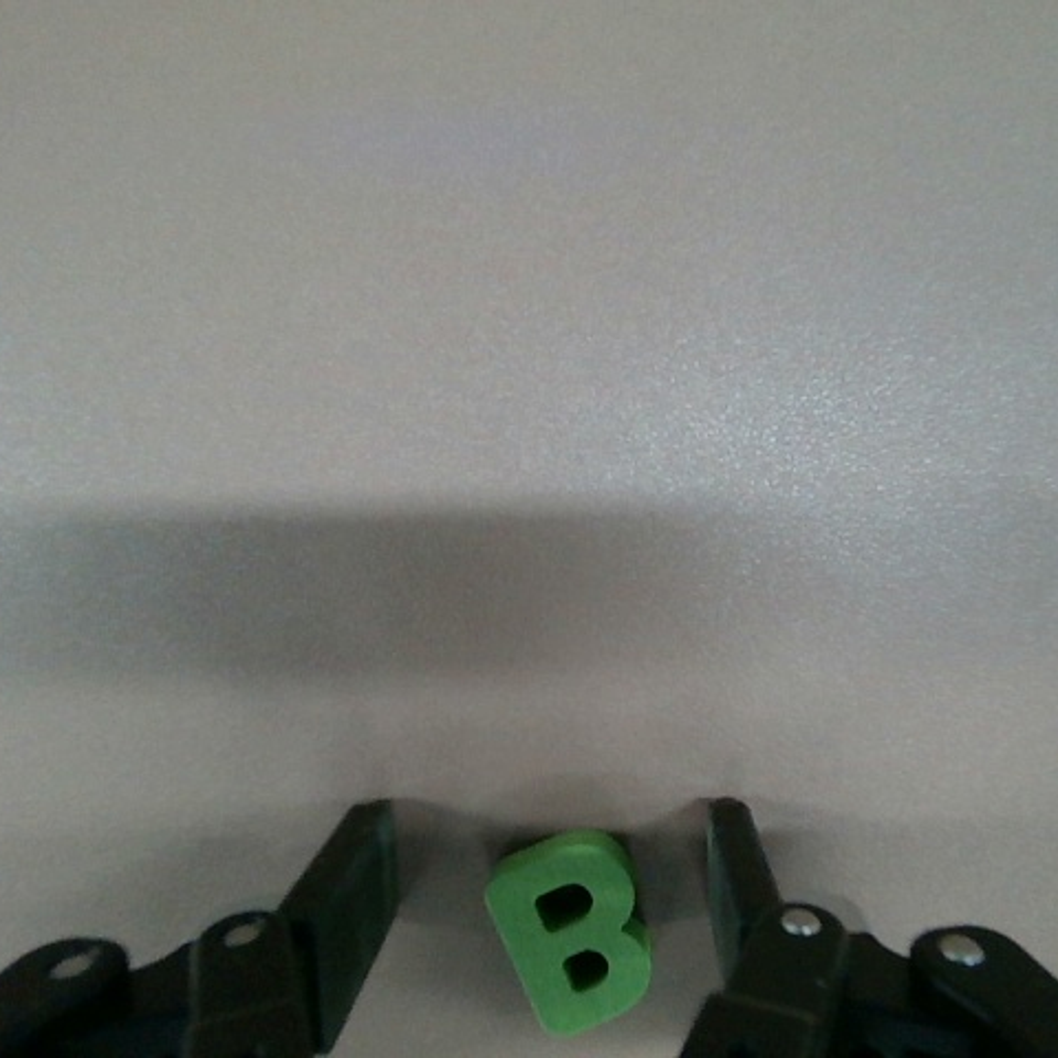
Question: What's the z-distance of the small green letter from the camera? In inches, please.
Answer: 5.8

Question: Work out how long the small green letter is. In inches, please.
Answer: 1.3

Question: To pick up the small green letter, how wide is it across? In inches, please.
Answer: 0.9

